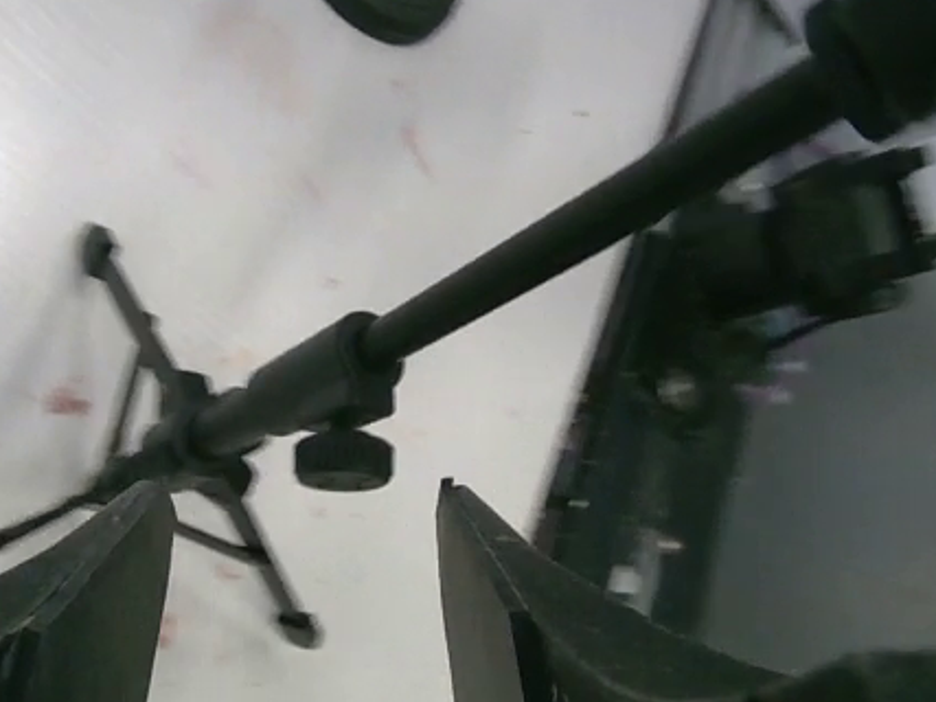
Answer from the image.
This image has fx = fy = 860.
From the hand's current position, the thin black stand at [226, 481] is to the left.
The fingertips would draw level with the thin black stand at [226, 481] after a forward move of 56 millimetres.
